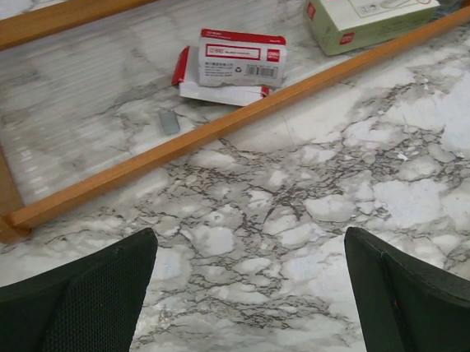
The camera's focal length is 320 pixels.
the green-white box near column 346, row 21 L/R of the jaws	right
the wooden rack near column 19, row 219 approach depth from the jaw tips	3.8cm
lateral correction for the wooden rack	left
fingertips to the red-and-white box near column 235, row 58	16.1cm
